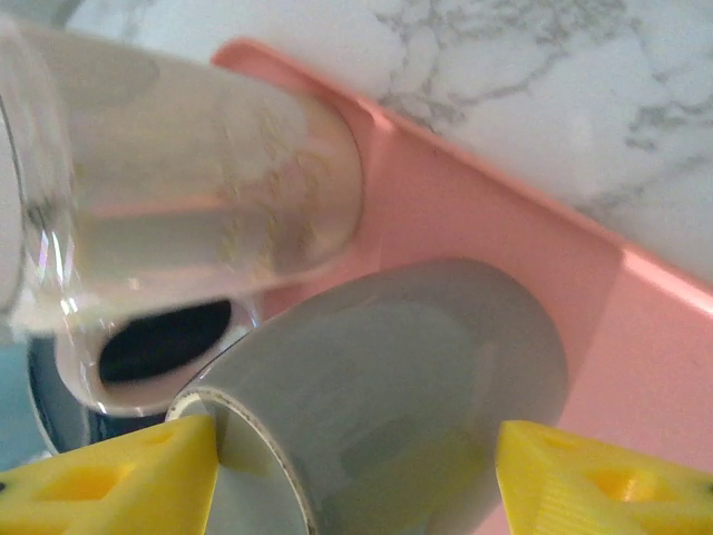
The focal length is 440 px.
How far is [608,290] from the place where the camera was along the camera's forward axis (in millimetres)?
131

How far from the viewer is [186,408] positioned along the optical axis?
3.62 inches

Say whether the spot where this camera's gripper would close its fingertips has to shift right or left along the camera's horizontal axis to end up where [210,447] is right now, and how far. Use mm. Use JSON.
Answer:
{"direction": "left", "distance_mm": 30}

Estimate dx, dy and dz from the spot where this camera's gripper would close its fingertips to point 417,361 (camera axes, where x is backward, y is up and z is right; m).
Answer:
(0.000, 0.017, 0.012)

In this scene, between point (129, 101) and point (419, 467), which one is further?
point (129, 101)

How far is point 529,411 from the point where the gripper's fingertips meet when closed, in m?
0.049

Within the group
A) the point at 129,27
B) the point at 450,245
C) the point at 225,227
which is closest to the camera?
the point at 225,227

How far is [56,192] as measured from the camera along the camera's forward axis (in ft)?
0.306

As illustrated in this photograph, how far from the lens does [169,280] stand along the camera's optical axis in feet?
0.406

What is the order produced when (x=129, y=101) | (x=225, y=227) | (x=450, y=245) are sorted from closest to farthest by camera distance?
(x=129, y=101) → (x=225, y=227) → (x=450, y=245)

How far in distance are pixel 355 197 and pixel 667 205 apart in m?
0.105

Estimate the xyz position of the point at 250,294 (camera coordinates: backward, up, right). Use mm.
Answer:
(-194, -10, -47)

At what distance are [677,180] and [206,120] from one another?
13.2 cm

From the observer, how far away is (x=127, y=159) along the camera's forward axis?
10.4 cm

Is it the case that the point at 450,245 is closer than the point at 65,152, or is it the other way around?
the point at 65,152

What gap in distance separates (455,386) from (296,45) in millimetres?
170

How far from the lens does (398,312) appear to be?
10.3cm

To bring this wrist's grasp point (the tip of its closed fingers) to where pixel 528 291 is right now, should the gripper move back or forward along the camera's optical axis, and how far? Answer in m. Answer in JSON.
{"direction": "forward", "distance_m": 0.051}

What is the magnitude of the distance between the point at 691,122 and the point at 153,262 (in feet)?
0.485

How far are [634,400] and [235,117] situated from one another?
0.147 meters

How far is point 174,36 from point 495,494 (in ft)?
0.915

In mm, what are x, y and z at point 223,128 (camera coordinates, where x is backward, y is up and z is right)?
(-126, 41, -38)

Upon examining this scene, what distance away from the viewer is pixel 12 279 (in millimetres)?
106

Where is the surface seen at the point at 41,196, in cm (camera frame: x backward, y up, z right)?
(-9.2, 1.6, -6.7)

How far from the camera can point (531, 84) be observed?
13.9cm

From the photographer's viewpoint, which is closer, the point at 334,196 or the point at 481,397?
the point at 481,397

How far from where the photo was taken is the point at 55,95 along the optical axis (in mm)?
100
